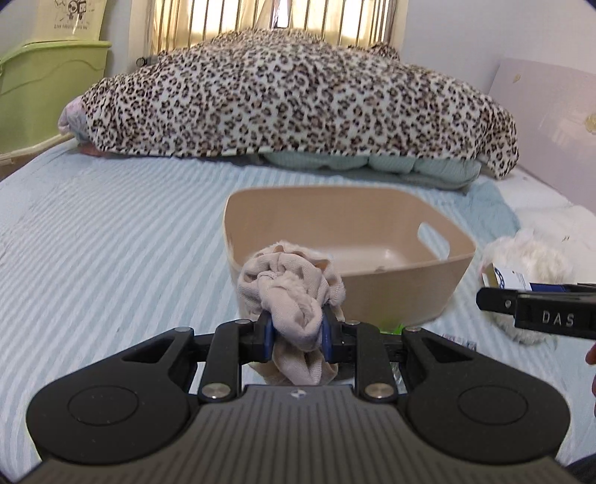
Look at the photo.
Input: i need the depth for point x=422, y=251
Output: About 40.6 cm
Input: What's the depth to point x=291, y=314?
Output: About 12.0 cm
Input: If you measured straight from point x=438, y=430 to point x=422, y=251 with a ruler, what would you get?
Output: About 40.0 cm
